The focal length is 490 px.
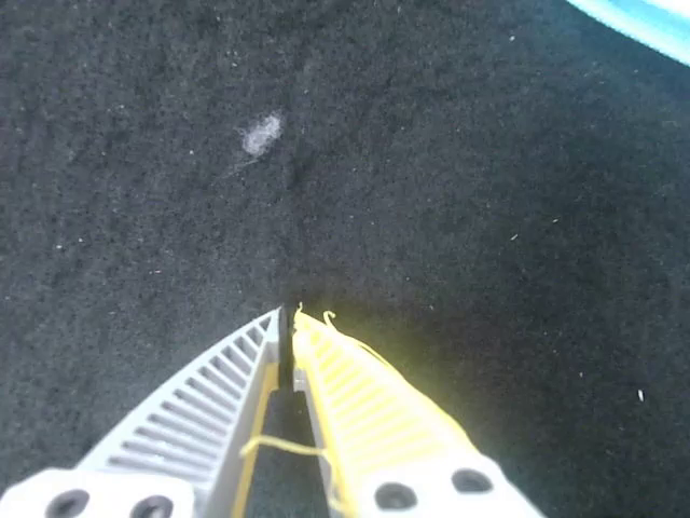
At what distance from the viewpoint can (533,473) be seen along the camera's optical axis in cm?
13.5

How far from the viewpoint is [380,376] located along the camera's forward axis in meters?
0.097

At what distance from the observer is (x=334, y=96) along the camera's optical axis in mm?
142

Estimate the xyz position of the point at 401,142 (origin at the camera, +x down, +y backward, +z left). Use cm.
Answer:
(-3.2, -14.2, -2.0)

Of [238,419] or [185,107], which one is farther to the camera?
[185,107]

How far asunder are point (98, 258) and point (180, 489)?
0.083 meters

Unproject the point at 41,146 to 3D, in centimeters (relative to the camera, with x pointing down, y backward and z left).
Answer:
(-2.9, -13.4, 7.9)

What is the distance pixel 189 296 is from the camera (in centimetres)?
13.3

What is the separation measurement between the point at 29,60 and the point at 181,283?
76 millimetres

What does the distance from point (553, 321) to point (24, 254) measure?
0.480 ft

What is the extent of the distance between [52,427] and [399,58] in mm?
139

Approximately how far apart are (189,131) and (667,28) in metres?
0.138

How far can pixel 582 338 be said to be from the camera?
0.139 metres

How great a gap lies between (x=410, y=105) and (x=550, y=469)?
109 millimetres

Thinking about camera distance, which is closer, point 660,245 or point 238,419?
point 238,419

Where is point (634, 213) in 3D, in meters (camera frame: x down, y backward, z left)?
(-0.012, -0.144, -0.089)

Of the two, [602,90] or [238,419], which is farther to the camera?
[602,90]

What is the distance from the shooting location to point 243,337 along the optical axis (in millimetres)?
112

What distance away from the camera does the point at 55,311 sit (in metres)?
0.131

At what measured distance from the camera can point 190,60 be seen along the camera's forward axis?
0.461 feet

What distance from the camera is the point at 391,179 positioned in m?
0.141
